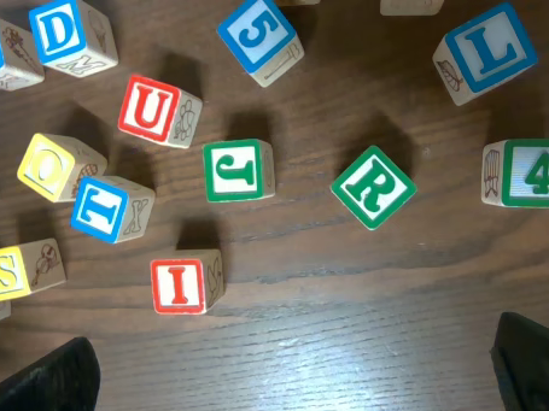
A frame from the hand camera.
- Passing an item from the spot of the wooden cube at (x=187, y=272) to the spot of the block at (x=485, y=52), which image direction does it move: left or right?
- right
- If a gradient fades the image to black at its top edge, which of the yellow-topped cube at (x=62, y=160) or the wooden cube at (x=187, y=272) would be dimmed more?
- the yellow-topped cube
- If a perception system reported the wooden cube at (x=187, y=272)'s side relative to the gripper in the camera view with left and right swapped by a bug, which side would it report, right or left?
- right
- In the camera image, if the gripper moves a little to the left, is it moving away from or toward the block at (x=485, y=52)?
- away from
